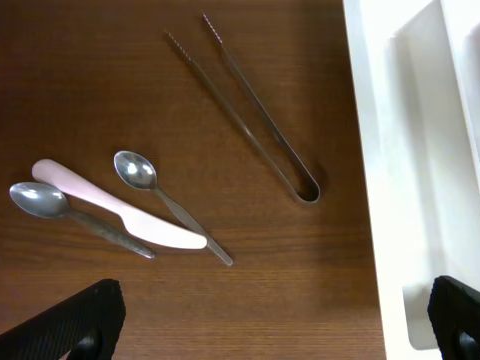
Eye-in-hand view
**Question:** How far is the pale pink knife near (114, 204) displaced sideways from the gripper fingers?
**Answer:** Around 14.7 cm left.

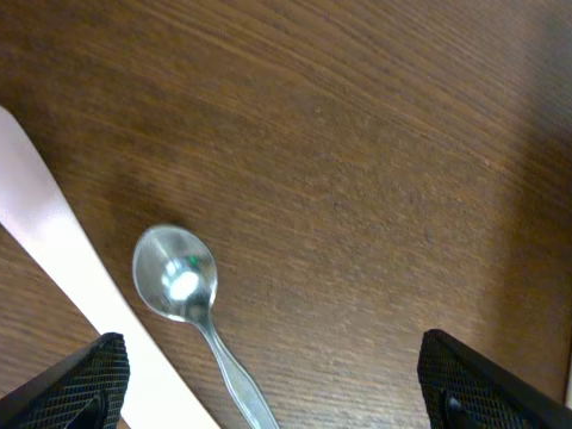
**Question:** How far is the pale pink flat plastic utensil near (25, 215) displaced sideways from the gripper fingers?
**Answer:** Around 8.0 cm left.

